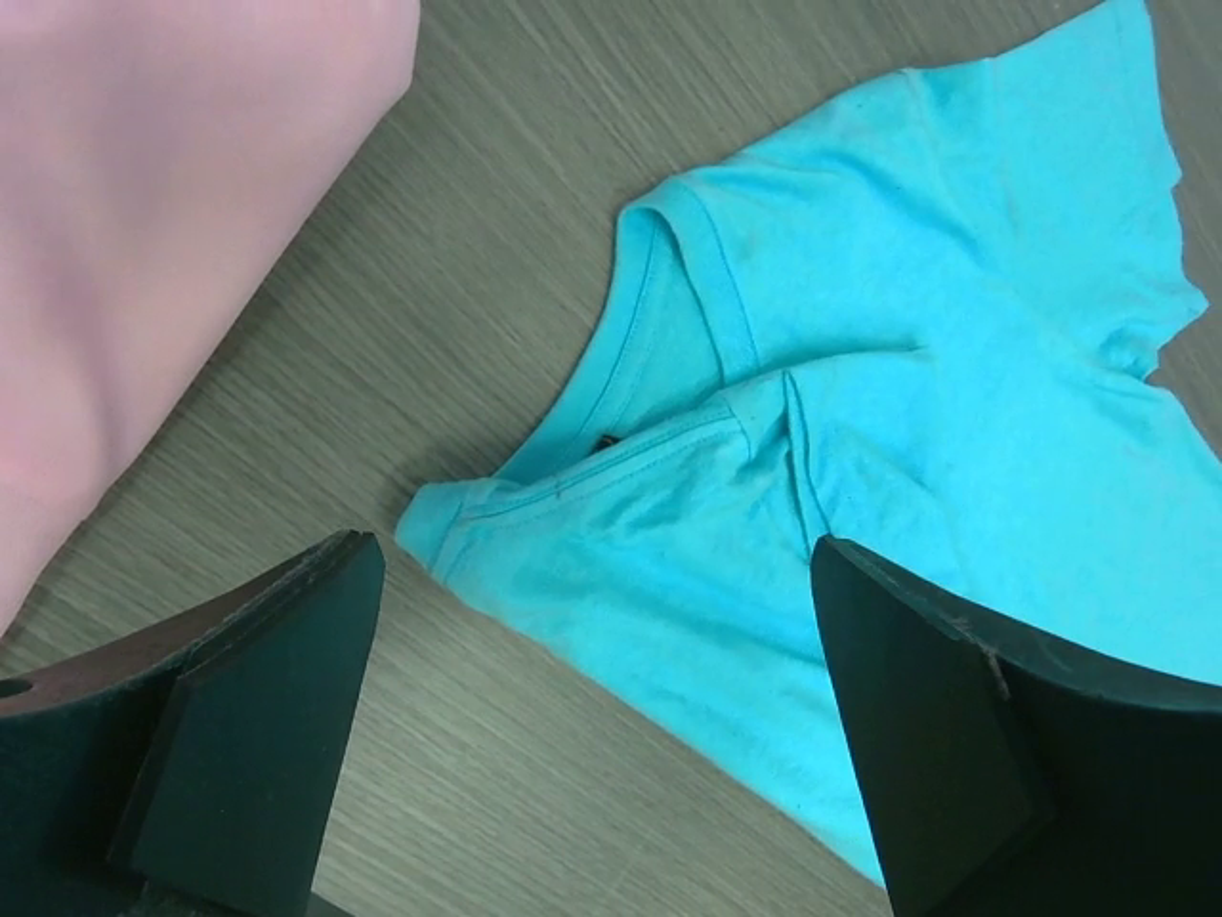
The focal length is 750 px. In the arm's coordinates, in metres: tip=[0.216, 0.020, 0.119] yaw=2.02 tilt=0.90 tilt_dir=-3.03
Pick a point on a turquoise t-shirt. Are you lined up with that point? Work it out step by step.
Turquoise t-shirt: at (884, 329)
Going straight down, the gripper lands at: (489, 510)
Gap right in the picture ≈ 0.174 m
Gap up in the picture ≈ 0.066 m
Picture right, in the arm's axes = (cos(yaw), sin(yaw)) = (cos(2.02), sin(2.02)) = (-0.434, 0.901)
Picture up, in the arm's axes = (-sin(yaw), cos(yaw)) = (-0.901, -0.434)
Move = gap right × picture right + gap up × picture up = 0.174 × (-0.434, 0.901) + 0.066 × (-0.901, -0.434) = (-0.135, 0.128) m
Goal = tip + move = (0.216, 0.020) + (-0.135, 0.128) = (0.081, 0.148) m
Length of the move = √((-0.135)² + 0.128²) = 0.186 m
Lined up (within 0.02 m)? 0.186 ≥ 0.02, so no
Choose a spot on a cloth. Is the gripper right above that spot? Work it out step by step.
Cloth: at (176, 134)
Going straight down, the gripper lands at: (489, 510)
Gap right in the picture ≈ -0.079 m
Gap up in the picture ≈ 0.092 m
Picture right, in the arm's axes = (cos(yaw), sin(yaw)) = (cos(2.02), sin(2.02)) = (-0.434, 0.901)
Picture up, in the arm's axes = (-sin(yaw), cos(yaw)) = (-0.901, -0.434)
Move = gap right × picture right + gap up × picture up = -0.079 × (-0.434, 0.901) + 0.092 × (-0.901, -0.434) = (-0.049, -0.111) m
Goal = tip + move = (0.216, 0.020) + (-0.049, -0.111) = (0.167, -0.091) m
Length of the move = √((-0.049)² + (-0.111)²) = 0.121 m
Lined up (within 0.02 m)? 0.121 ≥ 0.02, so no
